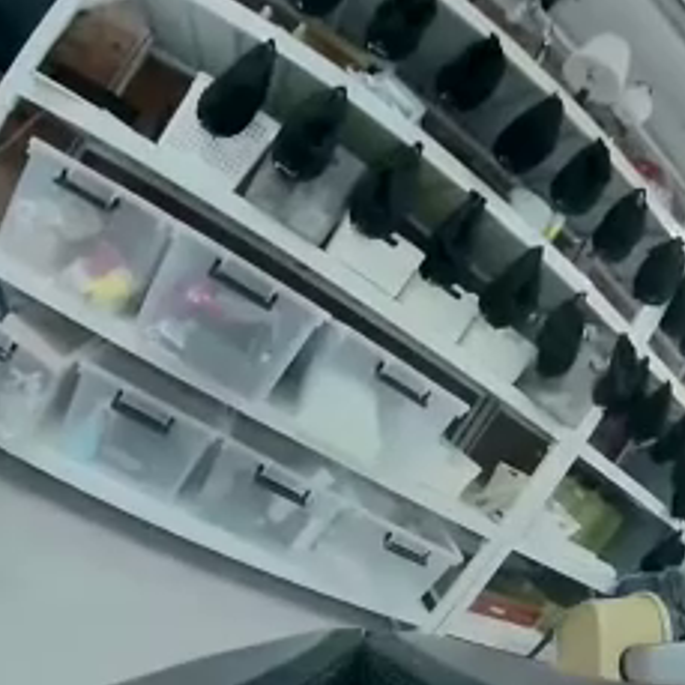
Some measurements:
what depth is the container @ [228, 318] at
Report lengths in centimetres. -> about 103.9 cm
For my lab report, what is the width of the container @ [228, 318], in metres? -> about 0.378 m
